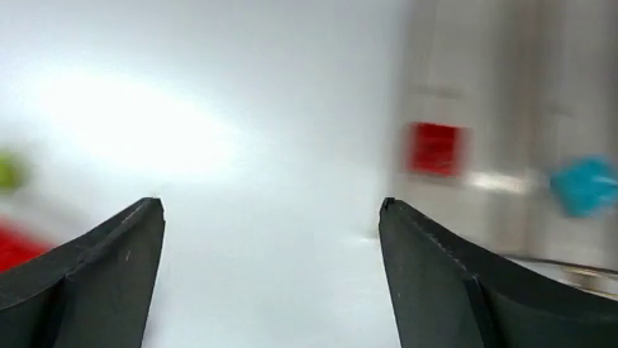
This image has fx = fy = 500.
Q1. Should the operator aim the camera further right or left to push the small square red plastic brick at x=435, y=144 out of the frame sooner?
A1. Left

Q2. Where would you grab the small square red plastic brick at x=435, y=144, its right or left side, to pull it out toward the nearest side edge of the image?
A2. Right

